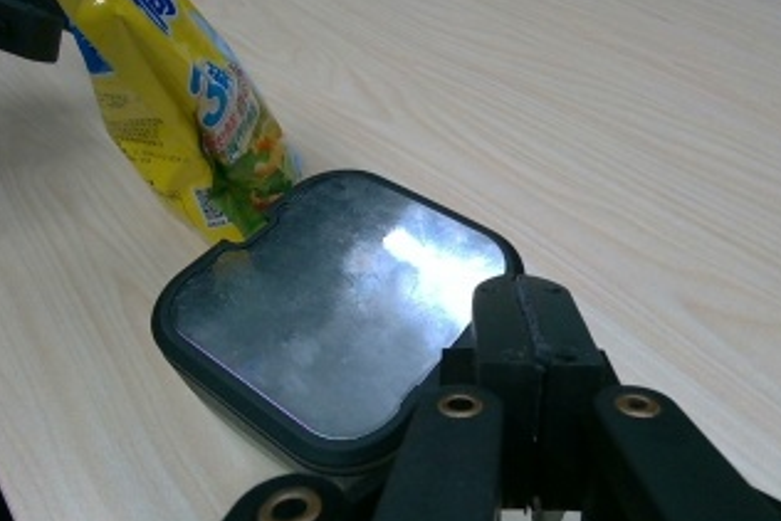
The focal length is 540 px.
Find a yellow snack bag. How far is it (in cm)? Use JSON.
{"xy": [191, 124], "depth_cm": 18.5}
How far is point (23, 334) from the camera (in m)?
0.226
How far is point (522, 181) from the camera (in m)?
0.292
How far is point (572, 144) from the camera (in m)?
0.314
